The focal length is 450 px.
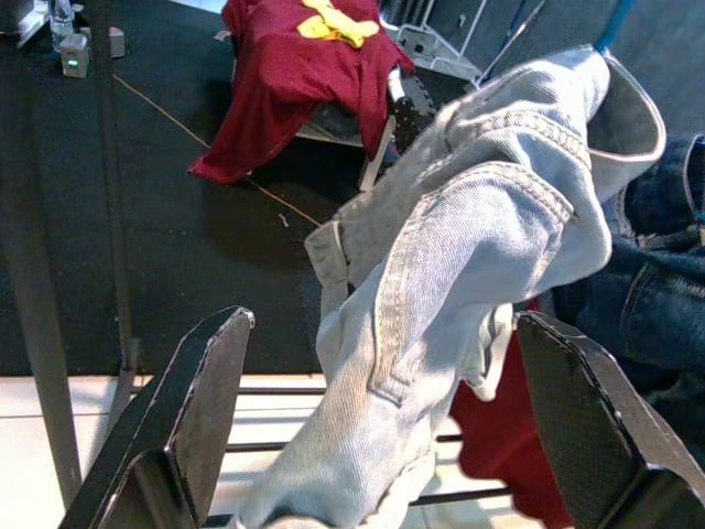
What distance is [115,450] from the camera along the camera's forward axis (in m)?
0.066

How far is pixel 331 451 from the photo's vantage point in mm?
180

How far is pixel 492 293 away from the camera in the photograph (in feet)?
0.689

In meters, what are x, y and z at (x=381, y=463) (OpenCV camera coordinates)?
(0.012, 0.085, 0.189)

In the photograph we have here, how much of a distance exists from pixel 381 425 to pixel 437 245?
79 millimetres

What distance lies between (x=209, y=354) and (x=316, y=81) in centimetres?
116.1

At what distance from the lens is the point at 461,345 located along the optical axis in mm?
229

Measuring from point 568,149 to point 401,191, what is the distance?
9.7 cm

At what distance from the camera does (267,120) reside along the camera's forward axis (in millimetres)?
1192

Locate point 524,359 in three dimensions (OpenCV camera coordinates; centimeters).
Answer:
(4.1, 2.3, 10.6)

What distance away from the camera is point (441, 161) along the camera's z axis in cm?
23.5

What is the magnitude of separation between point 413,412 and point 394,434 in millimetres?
15

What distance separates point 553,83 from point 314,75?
102.7cm

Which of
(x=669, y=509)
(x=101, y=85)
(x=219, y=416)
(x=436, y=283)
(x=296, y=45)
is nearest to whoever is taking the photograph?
(x=669, y=509)

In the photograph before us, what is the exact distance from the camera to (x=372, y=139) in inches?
48.58

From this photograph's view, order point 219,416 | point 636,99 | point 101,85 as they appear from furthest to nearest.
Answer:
point 101,85, point 636,99, point 219,416

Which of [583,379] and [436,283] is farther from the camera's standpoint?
[436,283]

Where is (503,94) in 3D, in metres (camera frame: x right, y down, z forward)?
(0.077, -0.086, 0.229)

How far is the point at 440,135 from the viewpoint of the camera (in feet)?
0.811

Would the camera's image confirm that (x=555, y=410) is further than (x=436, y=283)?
No

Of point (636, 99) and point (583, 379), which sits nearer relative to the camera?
point (583, 379)

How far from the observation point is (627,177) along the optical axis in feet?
0.752

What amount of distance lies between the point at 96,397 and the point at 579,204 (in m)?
0.877
